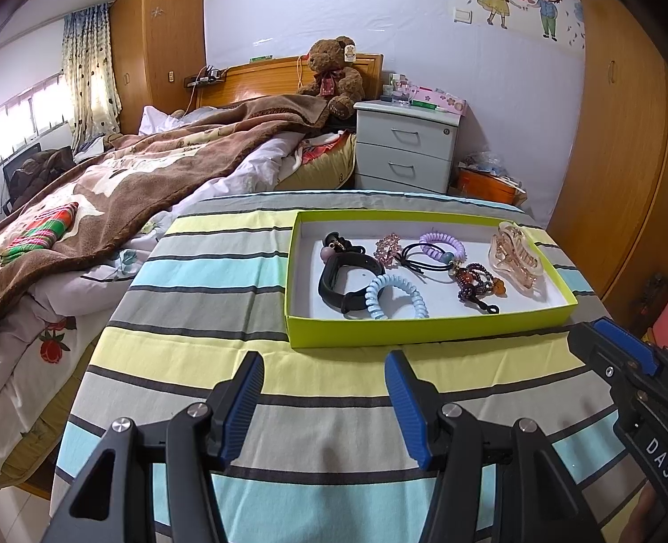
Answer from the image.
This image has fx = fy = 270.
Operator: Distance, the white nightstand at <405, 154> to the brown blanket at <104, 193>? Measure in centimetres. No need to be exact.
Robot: about 107 cm
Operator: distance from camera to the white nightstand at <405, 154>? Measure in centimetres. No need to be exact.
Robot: about 97 cm
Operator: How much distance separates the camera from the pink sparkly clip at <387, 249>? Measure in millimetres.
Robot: about 284 mm
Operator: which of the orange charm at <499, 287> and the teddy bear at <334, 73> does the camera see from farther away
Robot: the teddy bear
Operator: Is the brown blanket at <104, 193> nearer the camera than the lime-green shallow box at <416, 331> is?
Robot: no
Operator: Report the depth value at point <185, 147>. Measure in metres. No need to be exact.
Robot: about 0.96 m
